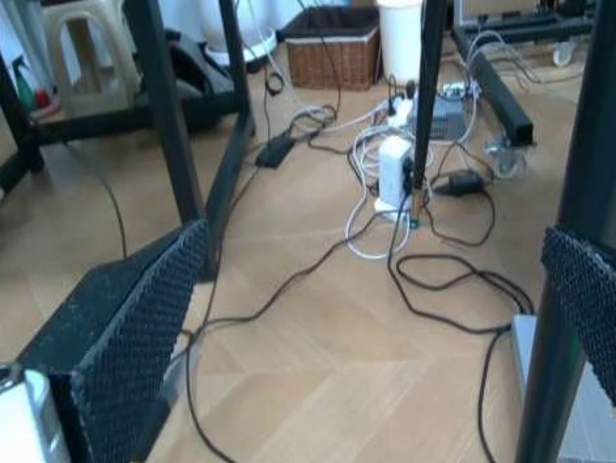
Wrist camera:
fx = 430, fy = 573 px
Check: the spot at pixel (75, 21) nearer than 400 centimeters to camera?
yes
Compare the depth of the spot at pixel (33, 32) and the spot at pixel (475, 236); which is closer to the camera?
The spot at pixel (475, 236) is nearer.
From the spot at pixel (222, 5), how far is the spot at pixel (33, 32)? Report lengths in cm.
Close to 121 centimeters.
